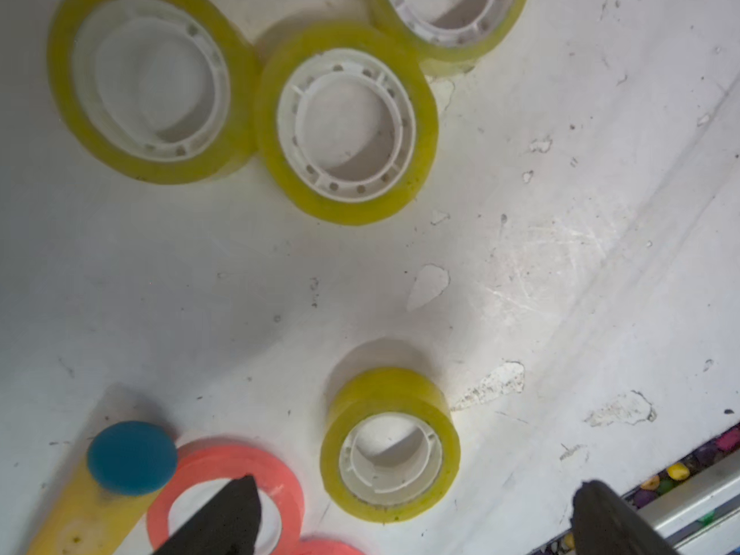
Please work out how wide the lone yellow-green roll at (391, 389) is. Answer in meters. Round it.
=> Just about 0.05 meters.
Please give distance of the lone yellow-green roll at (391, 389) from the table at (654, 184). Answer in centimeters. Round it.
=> Straight line: 11 centimeters.
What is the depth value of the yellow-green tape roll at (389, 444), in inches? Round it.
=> Looks like 6 inches.
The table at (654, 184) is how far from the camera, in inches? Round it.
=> Looks like 5 inches.
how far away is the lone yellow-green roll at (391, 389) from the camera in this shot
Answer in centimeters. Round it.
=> Maybe 13 centimeters.
